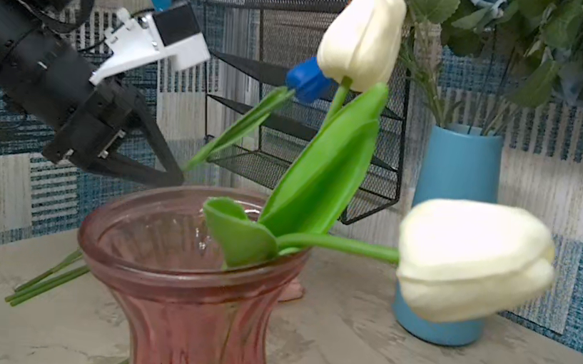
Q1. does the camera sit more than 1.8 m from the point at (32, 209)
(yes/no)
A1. No.

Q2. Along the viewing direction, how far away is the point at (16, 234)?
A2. The camera is 75.6 cm from the point at (16, 234).

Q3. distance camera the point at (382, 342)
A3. Somewhere near 52.8 cm.

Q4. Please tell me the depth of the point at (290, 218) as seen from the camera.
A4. 18.7 cm or so.

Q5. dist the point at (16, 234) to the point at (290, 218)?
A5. Looks like 71.3 cm.

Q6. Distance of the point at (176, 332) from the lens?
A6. 18.4 cm.

